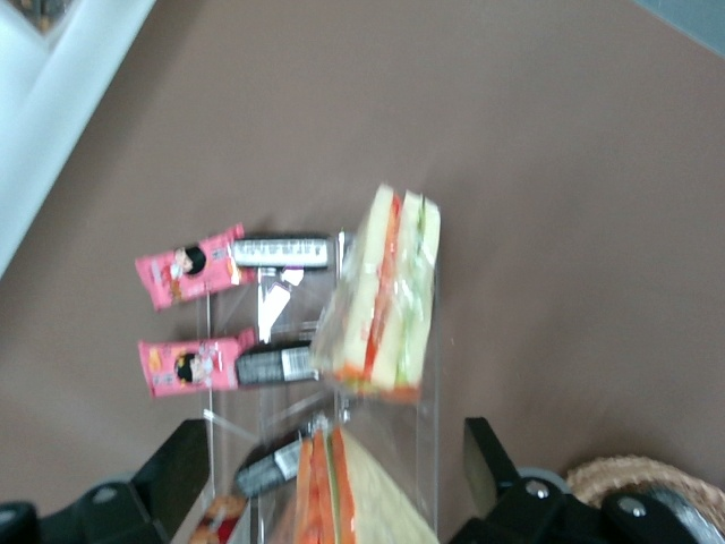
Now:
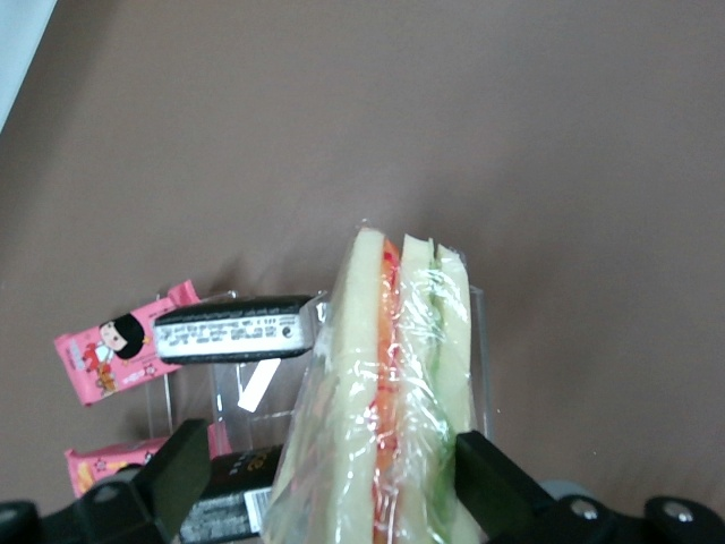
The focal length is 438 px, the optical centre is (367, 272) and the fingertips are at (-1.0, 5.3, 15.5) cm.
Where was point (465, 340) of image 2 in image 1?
[434, 253]
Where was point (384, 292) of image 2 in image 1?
[390, 223]
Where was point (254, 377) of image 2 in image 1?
[275, 300]
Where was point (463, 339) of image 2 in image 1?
[433, 252]
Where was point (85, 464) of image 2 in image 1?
[155, 349]
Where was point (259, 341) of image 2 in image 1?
[300, 256]
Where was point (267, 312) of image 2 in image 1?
[306, 236]
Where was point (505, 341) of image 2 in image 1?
[464, 290]
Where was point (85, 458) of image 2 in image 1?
[154, 344]
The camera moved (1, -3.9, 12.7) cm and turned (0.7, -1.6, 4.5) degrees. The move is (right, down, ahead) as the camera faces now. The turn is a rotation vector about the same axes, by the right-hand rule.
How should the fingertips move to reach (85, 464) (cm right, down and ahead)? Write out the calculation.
Same point in image 1: (155, 349)
Lens distortion: small
Without the rotation = (155, 349) rotated by (-0.7, 1.6, -4.5) degrees = (176, 369)
Shift in y = 369 - 464 = -95 px
Pixels from centre = 369 - 272 = 97 px
Depth = (focal length * move down - pixels from centre * move ahead) / shift = (438 * (-3.9) - 97 * 12.7) / (-95) = (-1708.2 - 1231.9) / (-95) = -2940.1 / (-95) = 30.9 cm
Right of the camera ≈ -20.2 cm
Down from the camera ≈ 13.7 cm
Offset = (right, down, depth) - fingertips = (-20.2, 13.7, 30.9) - (-1.0, 5.3, 15.5) = (-19.2, 8.4, 15.4) cm
If I closed now, would that point be between the fingertips? no
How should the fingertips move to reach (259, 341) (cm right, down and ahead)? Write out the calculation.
Same point in image 1: (300, 256)
Lens distortion: small
Without the rotation = (300, 256) rotated by (-0.7, 1.6, -4.5) degrees = (312, 266)
Shift in y = 266 - 341 = -75 px
Pixels from centre = 266 - 272 = -6 px
Depth = (focal length * move down - pixels from centre * move ahead) / shift = (438 * (-3.9) - (-6) * 12.7) / (-75) = (-1708.2 - (-76.2)) / (-75) = -1632 / (-75) = 21.8 cm
Right of the camera = (x - centre x) * depth / focal length = (259 - 367) * 21.8 / 438 = -5.4 cm
Down from the camera = (y - centre y) * depth / focal length = (341 - 272) * 21.8 / 438 = 3.4 cm
Offset = (right, down, depth) - fingertips = (-5.4, 3.4, 21.8) - (-1.0, 5.3, 15.5) = (-4.4, -1.9, 6.3) cm
If I closed now, would that point be between the fingertips? no
